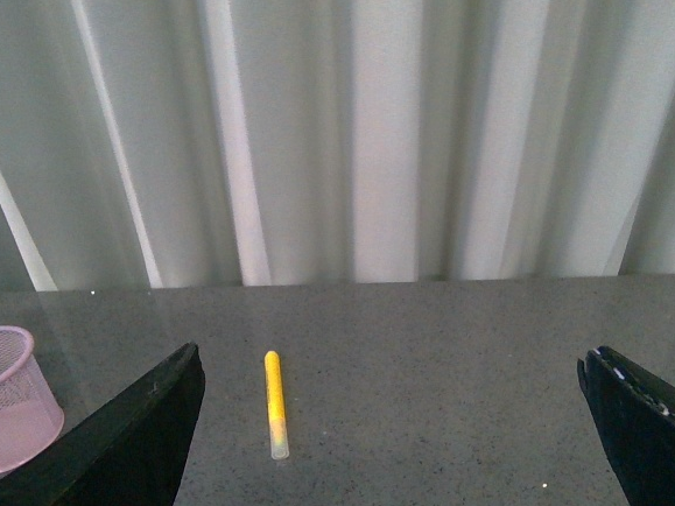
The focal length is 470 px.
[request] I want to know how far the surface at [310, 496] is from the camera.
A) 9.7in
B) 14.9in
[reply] B) 14.9in
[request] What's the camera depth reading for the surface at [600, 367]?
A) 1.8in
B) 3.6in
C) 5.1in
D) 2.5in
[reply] B) 3.6in
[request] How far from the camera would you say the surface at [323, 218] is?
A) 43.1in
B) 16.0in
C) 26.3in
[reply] C) 26.3in
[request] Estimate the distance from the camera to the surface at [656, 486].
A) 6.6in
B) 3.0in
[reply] B) 3.0in
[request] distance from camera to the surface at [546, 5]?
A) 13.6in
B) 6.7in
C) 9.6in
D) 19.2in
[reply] D) 19.2in
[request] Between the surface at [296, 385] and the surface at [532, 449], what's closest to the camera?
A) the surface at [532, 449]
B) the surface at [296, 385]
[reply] A) the surface at [532, 449]
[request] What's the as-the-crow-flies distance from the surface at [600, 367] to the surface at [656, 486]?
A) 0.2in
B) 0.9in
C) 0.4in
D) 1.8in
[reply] B) 0.9in
